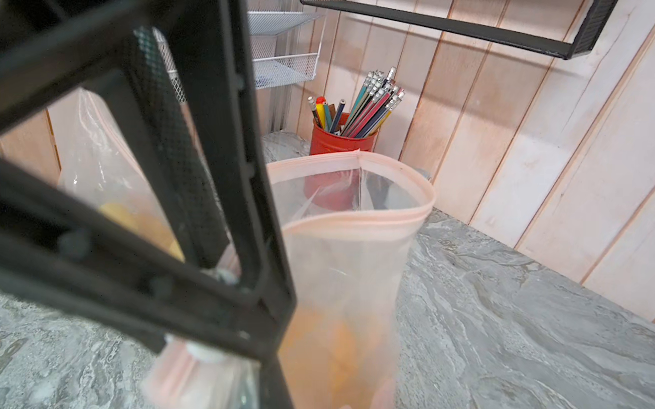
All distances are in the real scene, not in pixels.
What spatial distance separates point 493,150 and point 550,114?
7.6 centimetres

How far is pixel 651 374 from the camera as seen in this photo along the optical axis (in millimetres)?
425

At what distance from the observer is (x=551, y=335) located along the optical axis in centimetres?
43.5

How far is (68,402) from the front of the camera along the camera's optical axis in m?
0.25

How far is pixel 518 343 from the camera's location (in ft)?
1.36

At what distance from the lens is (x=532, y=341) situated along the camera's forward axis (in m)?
0.42

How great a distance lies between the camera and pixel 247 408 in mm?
72

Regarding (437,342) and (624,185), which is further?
(624,185)

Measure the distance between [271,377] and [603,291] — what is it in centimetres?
56.4

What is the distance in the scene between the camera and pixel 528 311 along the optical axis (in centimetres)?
45.8

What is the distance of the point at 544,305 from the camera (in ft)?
1.55

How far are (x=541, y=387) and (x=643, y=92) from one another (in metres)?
0.32

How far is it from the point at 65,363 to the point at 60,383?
16mm

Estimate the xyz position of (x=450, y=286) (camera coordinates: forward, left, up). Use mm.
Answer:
(461, -145, -93)

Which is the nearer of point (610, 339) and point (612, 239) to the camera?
point (610, 339)

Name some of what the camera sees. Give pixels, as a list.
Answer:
- bag (344, 279)

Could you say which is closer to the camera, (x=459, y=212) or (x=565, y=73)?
(x=565, y=73)

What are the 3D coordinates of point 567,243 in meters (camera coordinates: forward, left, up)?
(0.526, -0.310, -0.046)
